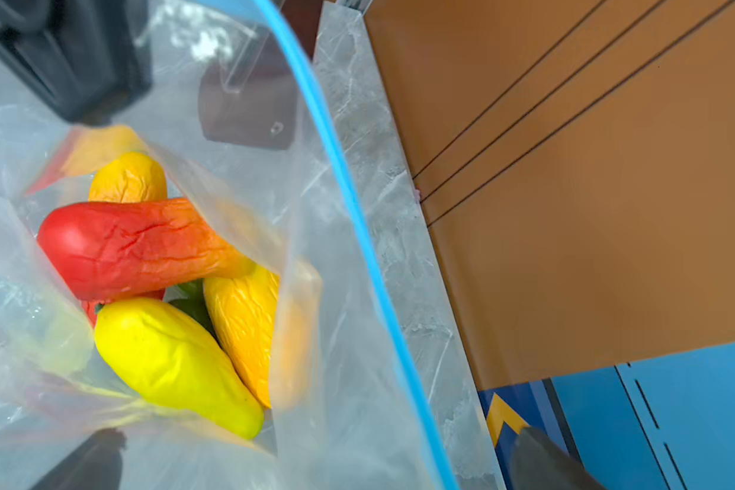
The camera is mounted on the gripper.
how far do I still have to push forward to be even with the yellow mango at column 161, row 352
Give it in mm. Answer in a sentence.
Only counting the approach direction, the yellow mango at column 161, row 352 is forward of the fingertip plane by 112 mm.
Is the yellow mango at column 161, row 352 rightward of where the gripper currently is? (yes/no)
No
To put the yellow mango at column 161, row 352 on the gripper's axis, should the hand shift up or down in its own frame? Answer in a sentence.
For pointing at the yellow mango at column 161, row 352, the required vertical shift in the tool frame is down.
